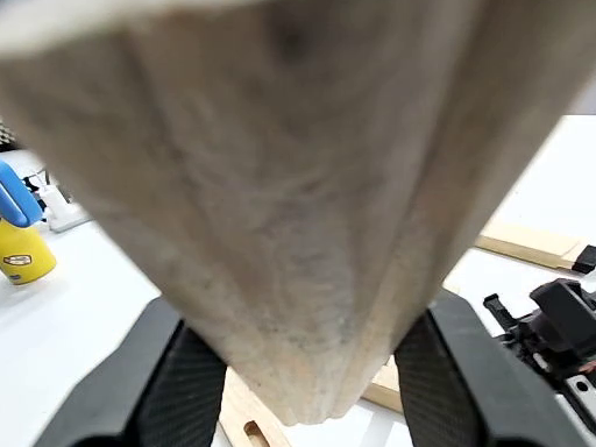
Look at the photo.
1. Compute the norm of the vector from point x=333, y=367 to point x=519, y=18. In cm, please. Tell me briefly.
The straight-line distance between point x=333, y=367 and point x=519, y=18 is 6.6 cm.
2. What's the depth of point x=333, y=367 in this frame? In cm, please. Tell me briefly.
In camera coordinates, point x=333, y=367 has a depth of 7.5 cm.
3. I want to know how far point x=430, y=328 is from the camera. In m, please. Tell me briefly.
Point x=430, y=328 sits 0.065 m from the camera.
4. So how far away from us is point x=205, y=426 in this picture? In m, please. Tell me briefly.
The camera sees point x=205, y=426 at a depth of 0.071 m.
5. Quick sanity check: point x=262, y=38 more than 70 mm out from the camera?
Nope
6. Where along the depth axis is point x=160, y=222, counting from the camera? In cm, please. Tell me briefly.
The camera sees point x=160, y=222 at a depth of 4.8 cm.
